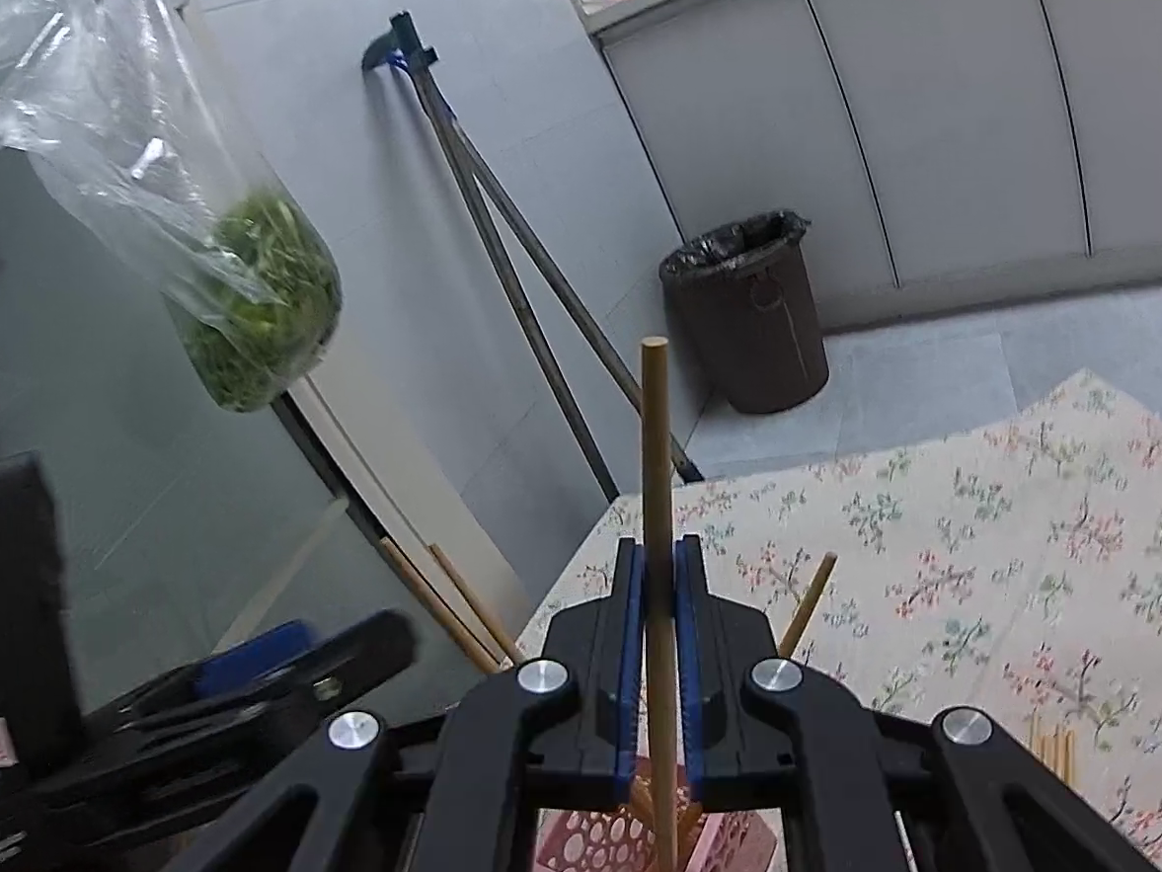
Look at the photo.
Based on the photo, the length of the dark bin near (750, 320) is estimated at 37 cm.
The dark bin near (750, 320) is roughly 25 cm across.
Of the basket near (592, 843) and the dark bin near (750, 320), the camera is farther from the dark bin.
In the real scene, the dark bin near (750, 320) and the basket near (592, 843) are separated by 86 cm, point to point.
